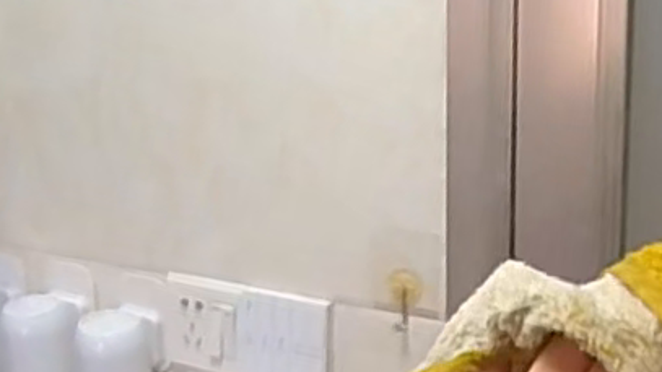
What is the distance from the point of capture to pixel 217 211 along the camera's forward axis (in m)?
0.874

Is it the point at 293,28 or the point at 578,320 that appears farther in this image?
the point at 293,28

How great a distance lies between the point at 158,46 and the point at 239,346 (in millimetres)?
287

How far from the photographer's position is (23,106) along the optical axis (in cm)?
98.0

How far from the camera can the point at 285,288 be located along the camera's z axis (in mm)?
858

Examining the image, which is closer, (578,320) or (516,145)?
(578,320)

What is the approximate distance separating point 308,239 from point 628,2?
32.6 centimetres

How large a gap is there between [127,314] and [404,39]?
0.388 m

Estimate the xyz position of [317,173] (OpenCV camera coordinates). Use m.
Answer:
(-0.011, -0.011, 0.812)

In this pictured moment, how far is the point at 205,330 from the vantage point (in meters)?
0.900

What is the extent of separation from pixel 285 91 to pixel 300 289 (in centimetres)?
17.7

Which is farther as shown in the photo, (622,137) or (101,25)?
(101,25)

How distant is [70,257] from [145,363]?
13.7 centimetres

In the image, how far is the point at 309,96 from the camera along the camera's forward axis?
797 mm

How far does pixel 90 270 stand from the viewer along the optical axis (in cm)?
94.1

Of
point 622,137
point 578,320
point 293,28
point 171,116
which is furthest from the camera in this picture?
point 171,116

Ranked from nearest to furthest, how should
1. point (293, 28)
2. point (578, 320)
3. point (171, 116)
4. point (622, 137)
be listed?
1. point (578, 320)
2. point (622, 137)
3. point (293, 28)
4. point (171, 116)

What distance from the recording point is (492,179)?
0.739m

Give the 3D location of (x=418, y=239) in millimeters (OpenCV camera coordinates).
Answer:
(69, 42, 774)

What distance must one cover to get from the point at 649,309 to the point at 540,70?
0.459m

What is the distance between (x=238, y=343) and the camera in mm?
888

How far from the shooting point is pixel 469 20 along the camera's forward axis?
714 mm

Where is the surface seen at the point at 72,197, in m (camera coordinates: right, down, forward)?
(-0.265, 0.012, 0.966)
